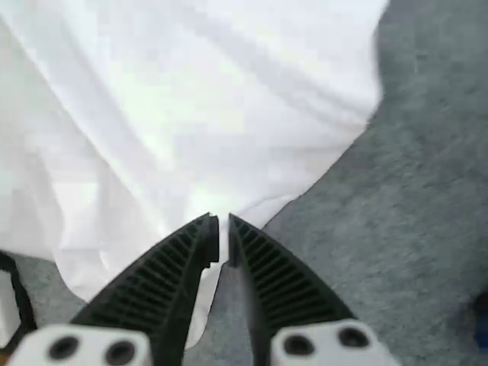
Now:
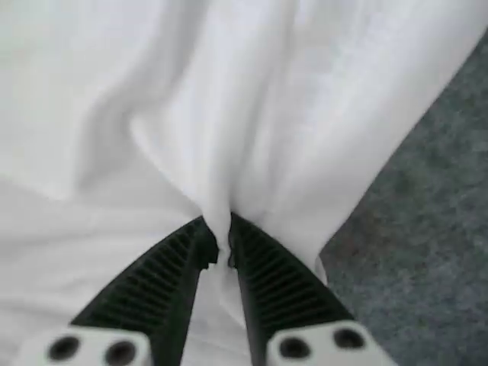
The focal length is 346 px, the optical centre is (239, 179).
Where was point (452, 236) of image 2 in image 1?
out of view
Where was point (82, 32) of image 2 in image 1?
out of view
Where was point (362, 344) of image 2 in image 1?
on the gripper
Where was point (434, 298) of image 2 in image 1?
out of view
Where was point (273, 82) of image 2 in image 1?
out of view
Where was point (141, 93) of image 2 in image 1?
out of view
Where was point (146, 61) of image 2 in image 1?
out of view
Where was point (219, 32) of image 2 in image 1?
out of view
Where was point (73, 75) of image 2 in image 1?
out of view
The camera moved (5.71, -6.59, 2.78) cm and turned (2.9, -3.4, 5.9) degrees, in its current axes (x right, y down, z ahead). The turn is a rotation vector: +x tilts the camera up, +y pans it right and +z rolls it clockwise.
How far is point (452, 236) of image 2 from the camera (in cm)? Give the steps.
Match in image 1: out of view, so can't triangulate
Depth ≈ 11.9 cm
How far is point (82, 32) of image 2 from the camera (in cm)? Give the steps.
Match in image 1: out of view, so can't triangulate
Depth ≈ 9.8 cm
